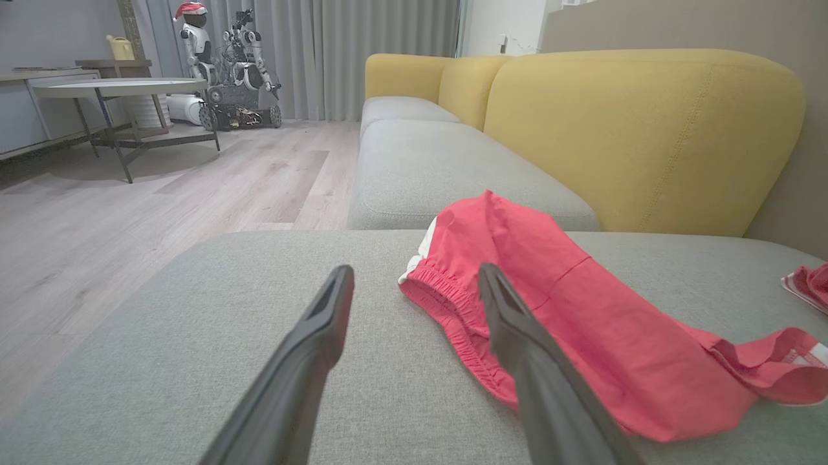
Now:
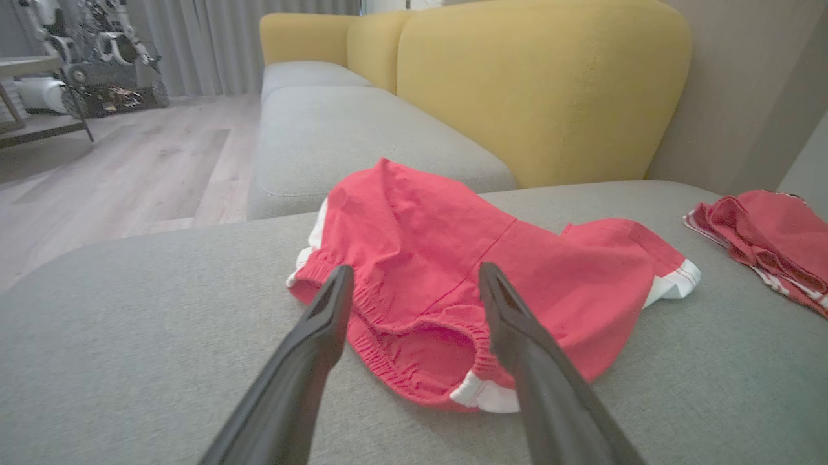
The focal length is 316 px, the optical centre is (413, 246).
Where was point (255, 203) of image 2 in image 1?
[358, 216]
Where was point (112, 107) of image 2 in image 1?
[236, 123]
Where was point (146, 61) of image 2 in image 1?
[268, 87]
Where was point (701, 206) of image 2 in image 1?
[802, 270]
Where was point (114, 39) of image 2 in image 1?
[246, 68]
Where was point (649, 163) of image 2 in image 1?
[750, 221]
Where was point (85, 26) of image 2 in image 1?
[226, 56]
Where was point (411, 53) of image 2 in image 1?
[503, 95]
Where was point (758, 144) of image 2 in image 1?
out of view
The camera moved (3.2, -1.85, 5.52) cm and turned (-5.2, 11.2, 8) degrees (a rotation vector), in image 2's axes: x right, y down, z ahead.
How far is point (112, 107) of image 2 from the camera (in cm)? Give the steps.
In image 1: (236, 123)
Lens distortion: too large to triangulate
Depth ≈ 230.6 cm
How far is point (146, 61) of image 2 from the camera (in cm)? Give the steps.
In image 1: (268, 87)
Lens distortion: too large to triangulate
Depth ≈ 241.0 cm
